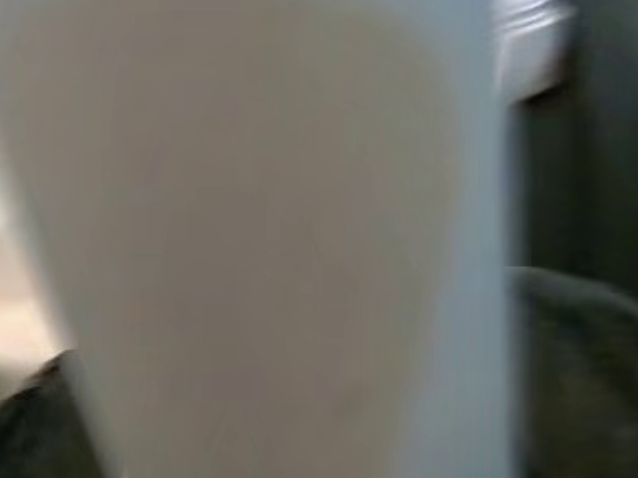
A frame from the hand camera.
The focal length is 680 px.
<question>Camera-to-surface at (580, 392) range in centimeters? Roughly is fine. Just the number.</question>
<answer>7</answer>
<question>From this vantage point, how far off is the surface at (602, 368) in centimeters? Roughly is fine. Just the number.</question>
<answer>7</answer>
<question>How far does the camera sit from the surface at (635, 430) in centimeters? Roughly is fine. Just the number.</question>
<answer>6</answer>
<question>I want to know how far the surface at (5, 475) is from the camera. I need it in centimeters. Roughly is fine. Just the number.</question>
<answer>6</answer>
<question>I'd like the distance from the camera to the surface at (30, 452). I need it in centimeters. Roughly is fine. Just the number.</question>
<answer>6</answer>
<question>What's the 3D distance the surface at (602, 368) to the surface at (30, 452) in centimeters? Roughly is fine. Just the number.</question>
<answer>6</answer>
